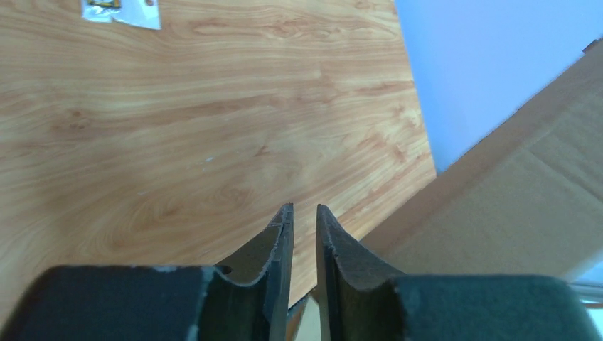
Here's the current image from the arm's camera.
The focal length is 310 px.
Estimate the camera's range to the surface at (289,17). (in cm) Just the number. 46.0
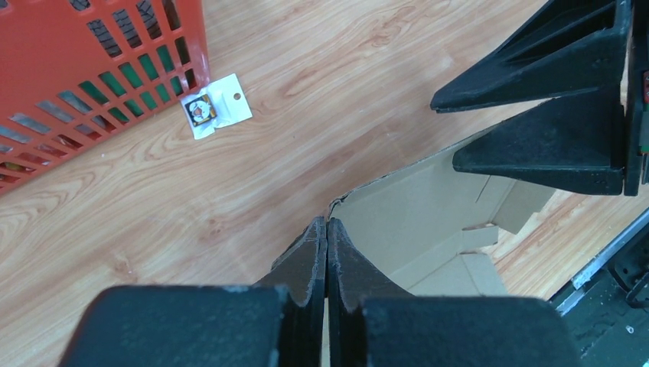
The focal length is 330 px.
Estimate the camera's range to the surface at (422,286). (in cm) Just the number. 33.7
